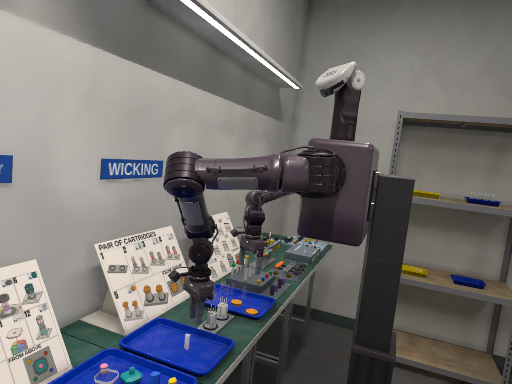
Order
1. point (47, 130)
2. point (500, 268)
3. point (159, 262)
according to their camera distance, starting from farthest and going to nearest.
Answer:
point (500, 268) → point (159, 262) → point (47, 130)

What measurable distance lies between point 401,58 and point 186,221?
2.568 meters

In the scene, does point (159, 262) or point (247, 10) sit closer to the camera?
point (159, 262)

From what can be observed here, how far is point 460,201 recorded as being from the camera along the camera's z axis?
8.412ft

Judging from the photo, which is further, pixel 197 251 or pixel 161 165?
pixel 161 165

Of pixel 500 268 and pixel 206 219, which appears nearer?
pixel 206 219

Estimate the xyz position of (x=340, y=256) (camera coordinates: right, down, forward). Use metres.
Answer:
(0.725, 0.553, 3.168)

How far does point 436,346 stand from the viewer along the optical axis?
2817 millimetres

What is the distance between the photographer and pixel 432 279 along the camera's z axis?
259.5 cm

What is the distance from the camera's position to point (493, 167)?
8.935 ft

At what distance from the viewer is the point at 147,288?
130.2 centimetres

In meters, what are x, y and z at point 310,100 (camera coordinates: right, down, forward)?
(0.470, -0.788, 3.183)

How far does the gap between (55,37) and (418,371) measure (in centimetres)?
289.6

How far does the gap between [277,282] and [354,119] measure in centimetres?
98.9

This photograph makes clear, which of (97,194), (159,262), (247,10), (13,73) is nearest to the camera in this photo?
(13,73)

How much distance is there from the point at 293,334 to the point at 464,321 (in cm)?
132.2

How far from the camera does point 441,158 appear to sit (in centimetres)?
284.4

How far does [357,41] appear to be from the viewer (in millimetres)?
3016

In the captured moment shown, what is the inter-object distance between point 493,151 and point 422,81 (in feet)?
2.413

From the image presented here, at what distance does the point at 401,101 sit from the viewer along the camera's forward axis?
2.923 metres

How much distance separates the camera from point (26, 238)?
100.4 centimetres

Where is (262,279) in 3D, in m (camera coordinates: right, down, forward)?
(0.029, 0.395, 1.667)

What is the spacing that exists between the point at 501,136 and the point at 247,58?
6.558 ft
